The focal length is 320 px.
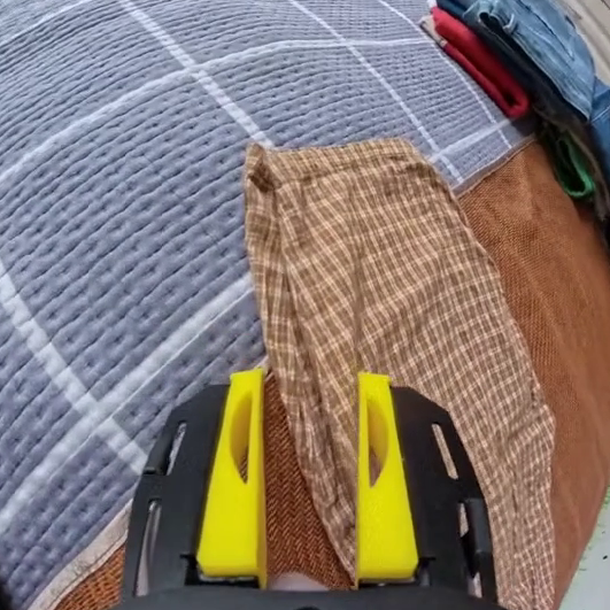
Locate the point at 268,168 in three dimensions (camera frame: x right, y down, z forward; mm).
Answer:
(-38, -146, 332)

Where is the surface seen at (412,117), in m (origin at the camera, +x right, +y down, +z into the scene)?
(0.172, -0.316, 0.482)

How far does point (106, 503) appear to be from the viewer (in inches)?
7.79

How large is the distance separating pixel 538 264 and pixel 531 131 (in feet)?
1.405

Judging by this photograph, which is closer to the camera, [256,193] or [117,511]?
[117,511]

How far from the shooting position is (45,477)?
0.606 ft

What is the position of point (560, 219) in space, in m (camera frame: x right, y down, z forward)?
(0.605, -0.238, 0.635)

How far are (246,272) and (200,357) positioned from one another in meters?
0.089

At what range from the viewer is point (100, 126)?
11.04 inches

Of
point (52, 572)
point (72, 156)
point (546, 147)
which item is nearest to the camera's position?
point (52, 572)

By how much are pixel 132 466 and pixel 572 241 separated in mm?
963

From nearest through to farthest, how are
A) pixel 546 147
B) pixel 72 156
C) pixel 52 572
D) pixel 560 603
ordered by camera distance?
pixel 52 572 < pixel 72 156 < pixel 560 603 < pixel 546 147

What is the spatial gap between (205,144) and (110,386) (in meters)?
0.251

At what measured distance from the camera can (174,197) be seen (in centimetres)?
29.1

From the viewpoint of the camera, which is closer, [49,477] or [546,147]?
[49,477]

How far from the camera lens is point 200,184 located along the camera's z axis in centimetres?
30.2

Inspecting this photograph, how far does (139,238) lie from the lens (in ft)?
0.886

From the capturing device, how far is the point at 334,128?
1.274 ft

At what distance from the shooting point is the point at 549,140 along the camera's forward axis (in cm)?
67.4

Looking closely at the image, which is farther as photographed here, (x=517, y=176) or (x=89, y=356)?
(x=517, y=176)

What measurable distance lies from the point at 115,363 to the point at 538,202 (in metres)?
0.807

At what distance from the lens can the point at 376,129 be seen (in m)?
0.421

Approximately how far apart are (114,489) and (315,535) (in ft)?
0.625
